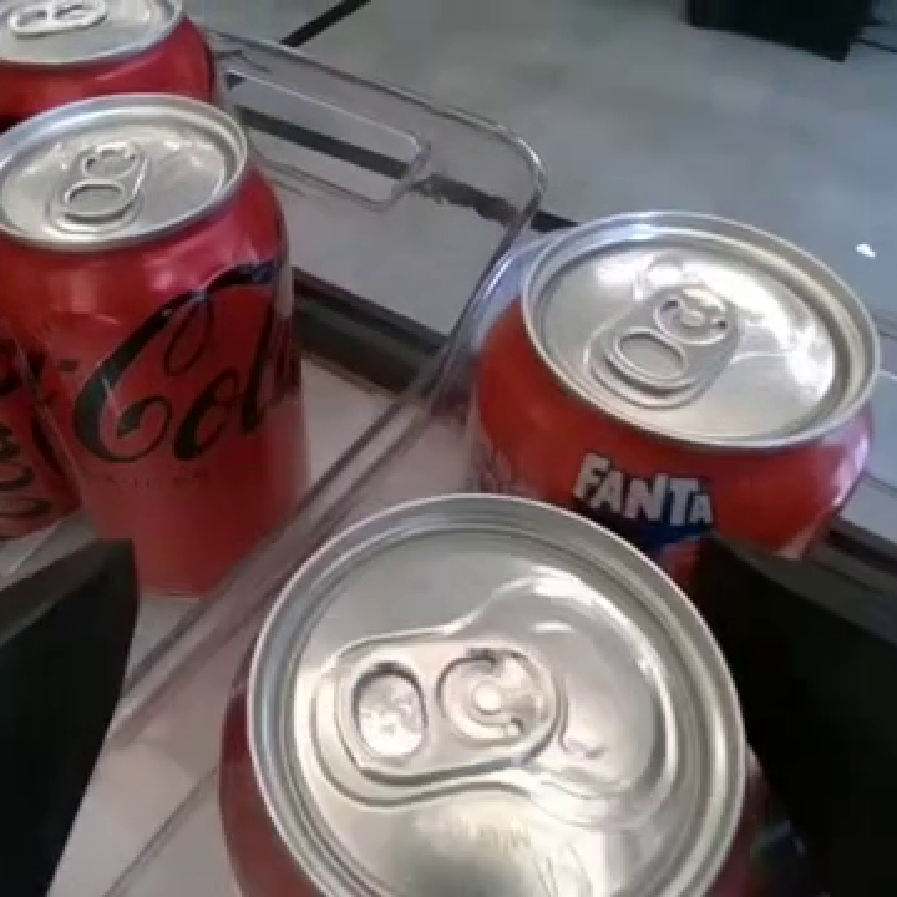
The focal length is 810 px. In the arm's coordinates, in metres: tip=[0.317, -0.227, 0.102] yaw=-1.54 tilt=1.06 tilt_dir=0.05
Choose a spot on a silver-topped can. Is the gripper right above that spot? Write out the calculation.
Silver-topped can: pixel (489, 686)
Going straight down, the gripper lands at: (425, 581)
Error right in the image ≈ 0.008 m
Error up in the image ≈ -0.015 m
Image right, in the arm's axes = (cos(yaw), sin(yaw)) = (cos(-1.54), sin(-1.54)) = (0.031, -1.000)
Image up, in the arm's axes = (-sin(yaw), cos(yaw)) = (1.000, 0.031)
Move = error right × image right + error up × image up = 0.008 × (0.031, -1.000) + (-0.015) × (1.000, 0.031) = (-0.015, -0.008) m
New position = tip + move = (0.317, -0.227) + (-0.015, -0.008) = (0.302, -0.235) m
Length of the move = √((-0.015)² + (-0.008)²) = 0.017 m
Lined up (within 0.02 m)? 0.017 < 0.02, so yes
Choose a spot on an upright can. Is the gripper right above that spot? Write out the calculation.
Upright can: pixel (300, 746)
Going straight down, the gripper lands at: (425, 581)
Error right in the image ≈ -0.016 m
Error up in the image ≈ -0.023 m
Image right, in the arm's axes = (cos(yaw), sin(yaw)) = (cos(-1.54), sin(-1.54)) = (0.031, -1.000)
Image up, in the arm's axes = (-sin(yaw), cos(yaw)) = (1.000, 0.031)
Move = error right × image right + error up × image up = -0.016 × (0.031, -1.000) + (-0.023) × (1.000, 0.031) = (-0.023, 0.015) m
New position = tip + move = (0.317, -0.227) + (-0.023, 0.015) = (0.294, -0.212) m
Length of the move = √((-0.023)² + 0.015²) = 0.027 m
Lined up (within 0.02 m)? 0.027 ≥ 0.02, so no
